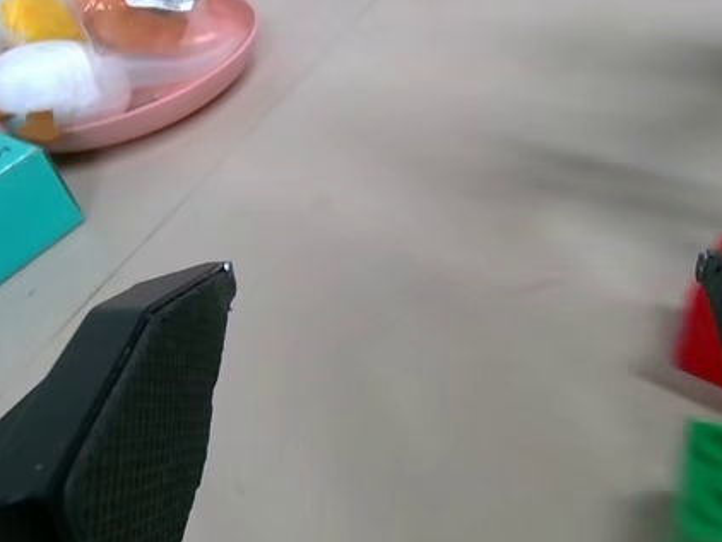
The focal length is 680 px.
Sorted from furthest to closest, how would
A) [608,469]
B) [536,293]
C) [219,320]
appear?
[536,293]
[608,469]
[219,320]

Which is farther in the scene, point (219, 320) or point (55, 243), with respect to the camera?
point (55, 243)

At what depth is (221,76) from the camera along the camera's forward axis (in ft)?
1.267

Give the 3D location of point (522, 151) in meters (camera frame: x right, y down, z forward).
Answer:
(0.075, -0.056, 0.308)

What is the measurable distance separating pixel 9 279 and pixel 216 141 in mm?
123

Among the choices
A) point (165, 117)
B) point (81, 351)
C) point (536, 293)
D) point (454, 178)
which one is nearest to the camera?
point (81, 351)

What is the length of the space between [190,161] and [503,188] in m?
0.169

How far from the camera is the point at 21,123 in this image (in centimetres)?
34.9

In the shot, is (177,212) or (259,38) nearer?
(177,212)

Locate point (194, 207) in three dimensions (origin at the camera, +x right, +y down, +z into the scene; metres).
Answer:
(-0.080, -0.031, 0.331)

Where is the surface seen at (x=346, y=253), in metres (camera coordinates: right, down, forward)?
(-0.006, -0.007, 0.283)

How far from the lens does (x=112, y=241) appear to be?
0.325 m

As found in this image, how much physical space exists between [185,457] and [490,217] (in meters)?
0.218

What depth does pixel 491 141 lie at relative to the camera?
12.52 inches

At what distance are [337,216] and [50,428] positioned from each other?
0.242 metres

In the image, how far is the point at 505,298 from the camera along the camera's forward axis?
24.9 centimetres

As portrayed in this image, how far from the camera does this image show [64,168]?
0.380 metres

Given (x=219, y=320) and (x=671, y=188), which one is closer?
(x=219, y=320)

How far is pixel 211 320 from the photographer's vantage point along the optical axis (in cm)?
9.3

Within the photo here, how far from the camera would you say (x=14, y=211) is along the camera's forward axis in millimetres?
310

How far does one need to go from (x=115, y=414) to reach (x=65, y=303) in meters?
0.256

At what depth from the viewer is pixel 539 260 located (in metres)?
0.259
